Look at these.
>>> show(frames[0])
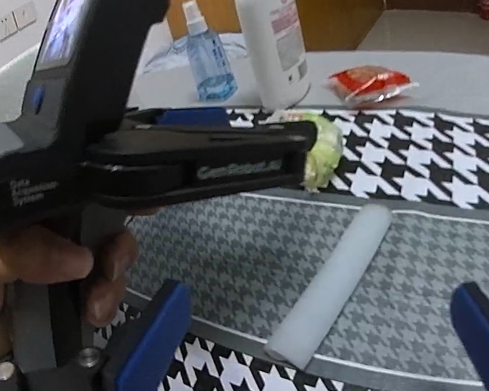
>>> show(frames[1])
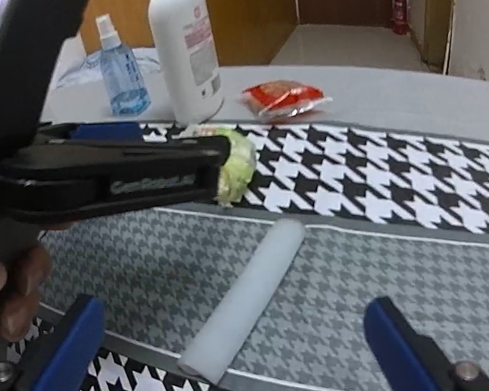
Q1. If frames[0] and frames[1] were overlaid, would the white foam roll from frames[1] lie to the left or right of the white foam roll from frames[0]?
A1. left

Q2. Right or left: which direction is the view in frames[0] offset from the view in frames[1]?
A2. left

